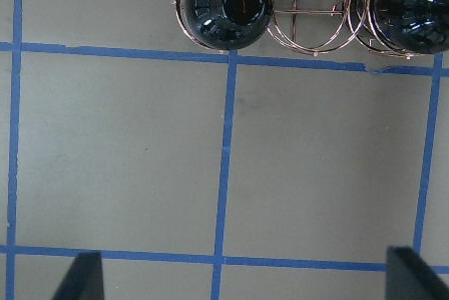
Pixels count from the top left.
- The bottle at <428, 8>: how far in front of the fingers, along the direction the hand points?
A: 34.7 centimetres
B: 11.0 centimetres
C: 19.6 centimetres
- C
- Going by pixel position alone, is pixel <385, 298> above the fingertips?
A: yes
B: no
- B
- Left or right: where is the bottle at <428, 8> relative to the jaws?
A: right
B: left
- A
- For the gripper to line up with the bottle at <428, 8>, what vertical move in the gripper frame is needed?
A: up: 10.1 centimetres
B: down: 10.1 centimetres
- A
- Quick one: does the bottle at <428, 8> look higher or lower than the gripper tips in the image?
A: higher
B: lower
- A
